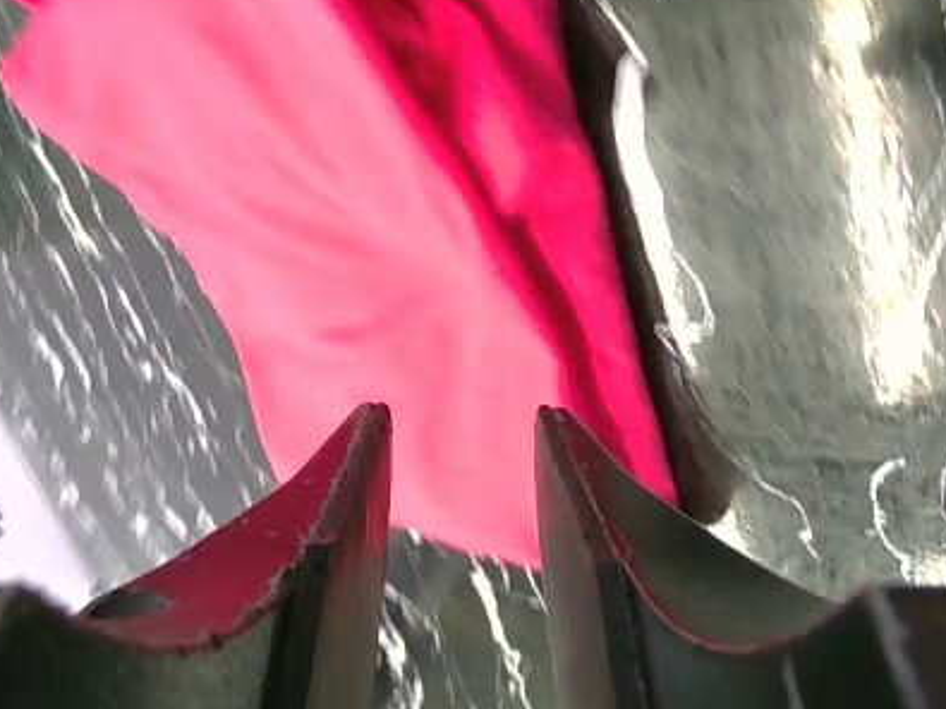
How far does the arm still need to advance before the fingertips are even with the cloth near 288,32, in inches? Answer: Something like 4.2 inches.
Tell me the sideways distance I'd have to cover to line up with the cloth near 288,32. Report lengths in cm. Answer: Something like 4.0 centimetres left.
